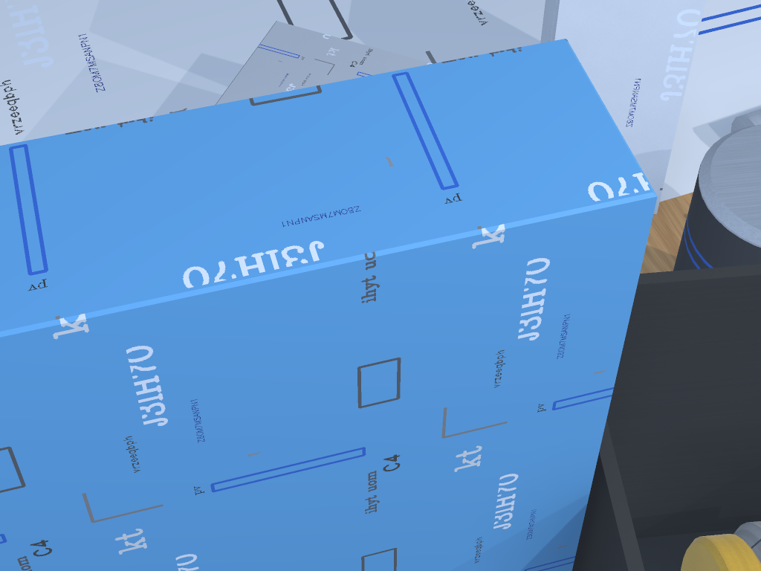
Operator: When you look at this photo, can you tell me which of the two, point (540, 540) or point (171, 519), is positioned farther away from the camera that took it?
Robot: point (540, 540)
Operator: Give the depth of point (544, 374) relative to the camera. (in meters)
Robot: 0.330 meters
Operator: I want to know how far point (435, 357) is from point (519, 470). (in meters)
Robot: 0.065 meters
Operator: Checking: how far is point (540, 540) from point (544, 374) in meters?
Robot: 0.086 meters
Operator: the camera and point (606, 366) less than 0.8 meters apart?
Robot: yes
Operator: For point (664, 429) and point (435, 357), which is farther from the camera?
Robot: point (664, 429)
Operator: How far is point (519, 470) from where the picture was taken in meters?
Robot: 0.363 meters
